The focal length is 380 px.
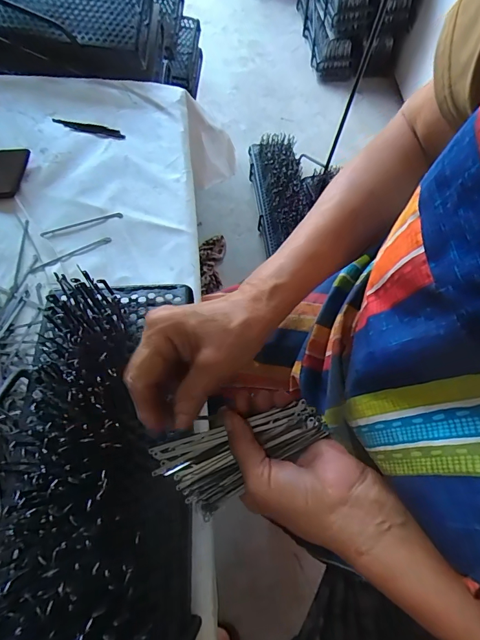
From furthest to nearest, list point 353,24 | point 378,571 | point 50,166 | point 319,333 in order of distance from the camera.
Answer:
1. point 353,24
2. point 50,166
3. point 319,333
4. point 378,571

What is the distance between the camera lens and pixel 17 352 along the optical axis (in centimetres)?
44.6

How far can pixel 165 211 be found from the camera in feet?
1.781

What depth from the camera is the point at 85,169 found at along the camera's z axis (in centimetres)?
57.1

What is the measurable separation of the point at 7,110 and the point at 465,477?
797mm

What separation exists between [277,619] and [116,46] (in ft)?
3.676

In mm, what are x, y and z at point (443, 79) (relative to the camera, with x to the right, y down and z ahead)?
(136, -162, 254)

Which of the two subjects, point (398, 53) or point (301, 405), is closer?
point (301, 405)

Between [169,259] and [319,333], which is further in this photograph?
[169,259]

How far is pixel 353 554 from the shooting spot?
236 mm

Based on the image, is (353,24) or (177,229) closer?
(177,229)

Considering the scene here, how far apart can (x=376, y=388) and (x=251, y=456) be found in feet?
0.326

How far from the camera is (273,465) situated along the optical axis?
0.881 ft

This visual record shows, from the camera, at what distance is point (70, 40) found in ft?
2.028

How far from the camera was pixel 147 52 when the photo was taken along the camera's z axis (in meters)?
0.665

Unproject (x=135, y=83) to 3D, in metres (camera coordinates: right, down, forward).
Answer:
(-0.185, -0.418, 0.669)

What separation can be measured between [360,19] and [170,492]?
180.7cm

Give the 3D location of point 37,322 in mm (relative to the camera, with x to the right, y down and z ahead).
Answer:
(-249, 3, 467)

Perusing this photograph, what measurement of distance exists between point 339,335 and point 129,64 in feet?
2.053

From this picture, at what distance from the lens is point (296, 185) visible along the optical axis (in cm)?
116.0

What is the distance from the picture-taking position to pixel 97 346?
0.359 m

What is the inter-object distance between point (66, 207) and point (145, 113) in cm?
22.1

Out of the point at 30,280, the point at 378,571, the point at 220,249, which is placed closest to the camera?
the point at 378,571
